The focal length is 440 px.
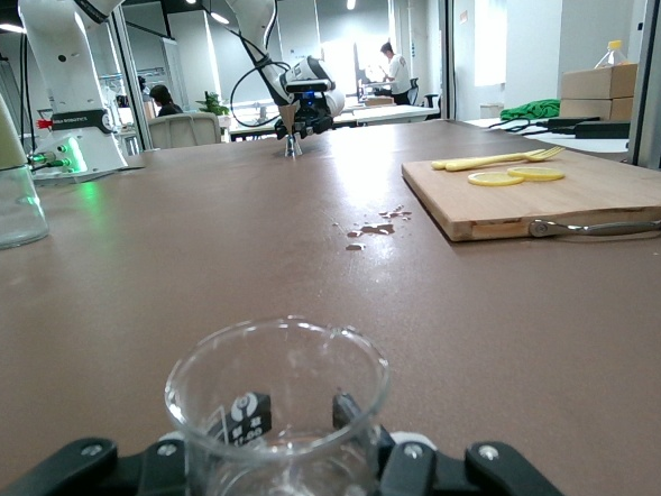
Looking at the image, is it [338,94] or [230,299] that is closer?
[230,299]

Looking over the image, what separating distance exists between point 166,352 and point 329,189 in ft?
1.356

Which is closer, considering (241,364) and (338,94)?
(241,364)

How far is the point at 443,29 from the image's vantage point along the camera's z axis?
58.83 inches

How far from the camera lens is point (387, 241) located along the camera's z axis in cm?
36.4

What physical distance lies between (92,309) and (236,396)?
19.6 cm

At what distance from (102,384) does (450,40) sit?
1.588 m

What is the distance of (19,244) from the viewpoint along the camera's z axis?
484 millimetres

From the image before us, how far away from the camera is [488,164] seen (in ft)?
1.788

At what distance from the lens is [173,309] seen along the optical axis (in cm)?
28.3

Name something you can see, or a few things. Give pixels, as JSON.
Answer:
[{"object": "glass", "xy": [277, 407]}]

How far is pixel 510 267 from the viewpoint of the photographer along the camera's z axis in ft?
0.946

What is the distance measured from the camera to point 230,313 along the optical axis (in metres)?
0.267

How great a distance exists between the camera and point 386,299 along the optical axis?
10.39 inches

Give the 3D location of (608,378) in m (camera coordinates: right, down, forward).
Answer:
(0.113, 0.053, 0.172)

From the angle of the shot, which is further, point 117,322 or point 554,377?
point 117,322

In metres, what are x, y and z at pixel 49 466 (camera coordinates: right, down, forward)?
(-0.062, 0.048, 0.096)

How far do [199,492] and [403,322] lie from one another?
6.20 inches
